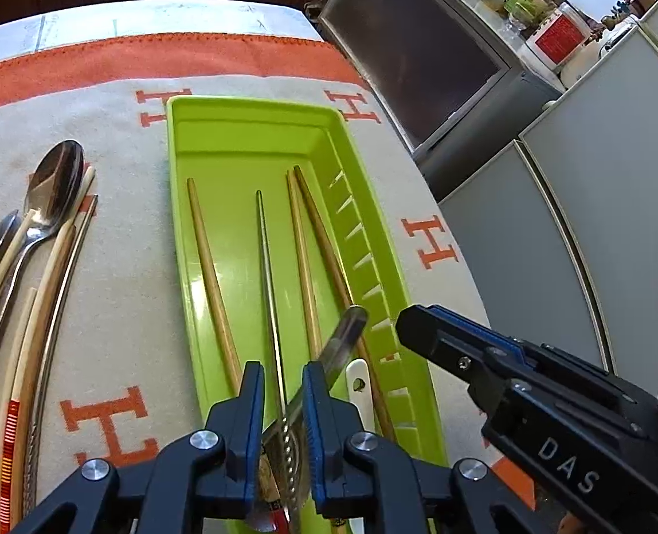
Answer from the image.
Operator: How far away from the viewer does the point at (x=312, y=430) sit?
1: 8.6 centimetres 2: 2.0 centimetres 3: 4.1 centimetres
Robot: 1
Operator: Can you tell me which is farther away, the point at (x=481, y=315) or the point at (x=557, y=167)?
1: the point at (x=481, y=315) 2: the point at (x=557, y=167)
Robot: 2
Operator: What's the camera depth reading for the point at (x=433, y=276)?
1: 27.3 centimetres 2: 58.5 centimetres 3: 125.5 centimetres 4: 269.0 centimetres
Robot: 1
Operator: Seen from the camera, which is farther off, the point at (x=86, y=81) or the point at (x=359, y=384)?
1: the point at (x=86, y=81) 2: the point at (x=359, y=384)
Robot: 1
